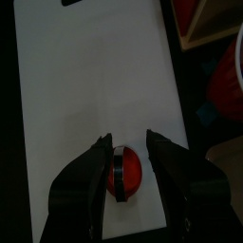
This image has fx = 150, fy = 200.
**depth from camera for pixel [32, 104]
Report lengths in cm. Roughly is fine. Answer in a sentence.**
Seen from the camera, pixel [32, 104] lies at a depth of 26 centimeters.

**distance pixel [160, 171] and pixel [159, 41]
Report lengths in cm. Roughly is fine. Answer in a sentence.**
A string stretched from pixel [160, 171] to pixel [159, 41] would measure 18 centimeters.

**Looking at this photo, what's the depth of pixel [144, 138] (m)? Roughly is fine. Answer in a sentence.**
Pixel [144, 138] is at a depth of 0.23 meters.

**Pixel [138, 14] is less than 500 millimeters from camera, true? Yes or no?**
Yes.

